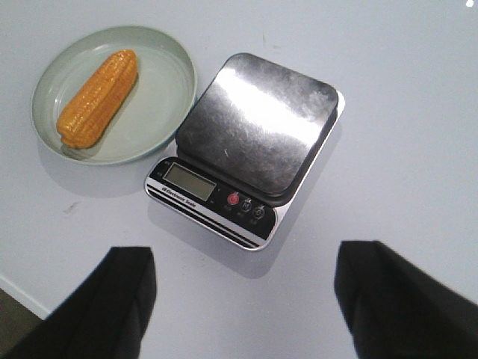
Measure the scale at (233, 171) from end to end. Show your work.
Real size ~ 19.5 cm
Edges: (200, 223), (287, 69)
Apparent size = sqrt((287 - 200)**2 + (223 - 69)**2) = 177 px
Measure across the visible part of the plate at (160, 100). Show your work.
Real size ~ 19.5 cm
Edges: (38, 134), (190, 58)
Apparent size = sqrt((190 - 38)**2 + (134 - 58)**2) = 170 px
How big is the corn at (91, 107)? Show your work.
Real size ~ 13.3 cm
Edges: (68, 145), (128, 49)
Apparent size = sqrt((128 - 68)**2 + (145 - 49)**2) = 113 px
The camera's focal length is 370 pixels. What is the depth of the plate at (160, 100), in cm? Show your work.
Distance = focal length * real size / apparent size = 370 * 19.5 / 170 = 42.4 cm
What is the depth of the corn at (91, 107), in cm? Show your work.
Distance = focal length * real size / apparent size = 370 * 13.3 / 113 = 43.5 cm
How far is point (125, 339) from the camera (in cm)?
8.8
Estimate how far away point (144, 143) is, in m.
0.424
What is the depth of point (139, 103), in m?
0.449
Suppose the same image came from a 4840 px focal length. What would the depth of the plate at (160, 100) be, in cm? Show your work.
Distance = focal length * real size / apparent size = 4840 * 19.5 / 170 = 555.2 cm
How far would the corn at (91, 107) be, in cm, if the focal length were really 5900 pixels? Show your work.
Distance = focal length * real size / apparent size = 5900 * 13.3 / 113 = 694.4 cm
